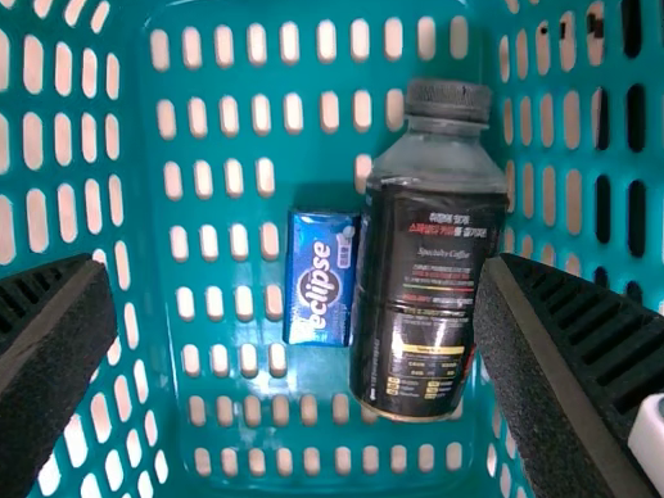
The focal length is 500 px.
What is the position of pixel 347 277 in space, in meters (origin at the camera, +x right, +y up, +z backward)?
(0.008, -0.015, -0.274)

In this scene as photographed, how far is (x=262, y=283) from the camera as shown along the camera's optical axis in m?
0.300

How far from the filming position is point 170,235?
294 mm

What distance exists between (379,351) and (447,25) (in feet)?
0.573

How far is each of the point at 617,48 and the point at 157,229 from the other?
242 mm

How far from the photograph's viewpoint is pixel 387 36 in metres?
0.265

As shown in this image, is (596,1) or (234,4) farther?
(234,4)

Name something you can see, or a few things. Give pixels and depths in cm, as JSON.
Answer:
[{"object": "small blue packet", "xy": [320, 277], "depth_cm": 27.4}, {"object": "coffee bottle", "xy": [427, 297], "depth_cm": 22.9}]

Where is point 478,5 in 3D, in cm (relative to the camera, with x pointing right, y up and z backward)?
(7.6, 12.7, -25.4)

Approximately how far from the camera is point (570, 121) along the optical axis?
19.5 cm

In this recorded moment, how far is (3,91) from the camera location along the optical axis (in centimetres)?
18.2

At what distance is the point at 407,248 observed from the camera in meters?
0.224

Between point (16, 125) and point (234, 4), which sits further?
point (234, 4)

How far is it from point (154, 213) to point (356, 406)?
17.0 centimetres

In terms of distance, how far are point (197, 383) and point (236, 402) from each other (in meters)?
0.028

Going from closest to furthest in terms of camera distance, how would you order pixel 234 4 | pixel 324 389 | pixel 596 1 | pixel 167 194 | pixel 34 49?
pixel 596 1 < pixel 34 49 < pixel 234 4 < pixel 167 194 < pixel 324 389

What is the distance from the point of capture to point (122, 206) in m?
0.262

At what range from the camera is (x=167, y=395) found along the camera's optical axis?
12.30 inches
